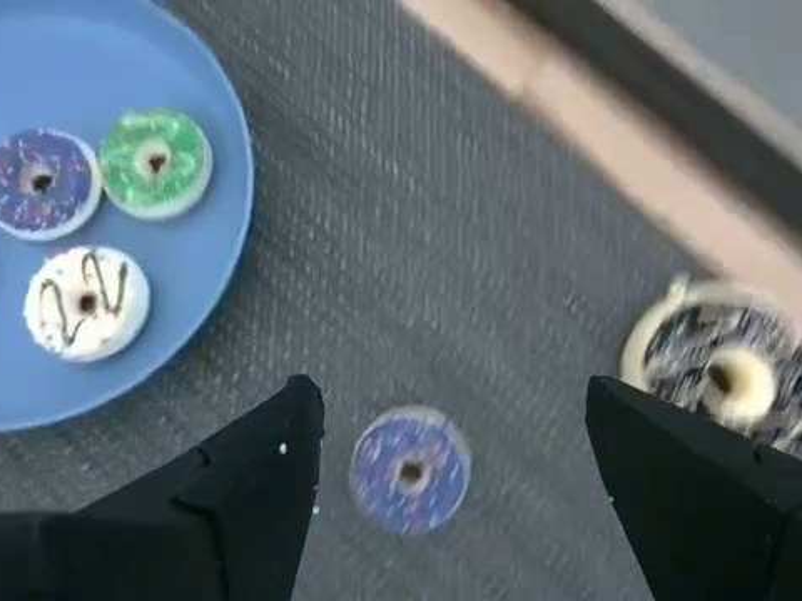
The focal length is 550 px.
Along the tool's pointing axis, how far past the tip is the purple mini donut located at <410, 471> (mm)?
Only counting the approach direction, the purple mini donut located at <410, 471> is forward of the fingertip plane by 93 mm.
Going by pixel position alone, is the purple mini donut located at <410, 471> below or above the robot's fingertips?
The purple mini donut located at <410, 471> appears below the robot's fingertips in the image.
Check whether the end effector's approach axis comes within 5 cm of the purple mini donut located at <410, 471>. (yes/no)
No.
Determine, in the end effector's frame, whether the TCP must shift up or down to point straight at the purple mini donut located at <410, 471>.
In the tool frame, pointing straight at the purple mini donut located at <410, 471> requires the gripper to move down.
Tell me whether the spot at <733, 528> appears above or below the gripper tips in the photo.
In the photo, the spot at <733, 528> is below the gripper tips.
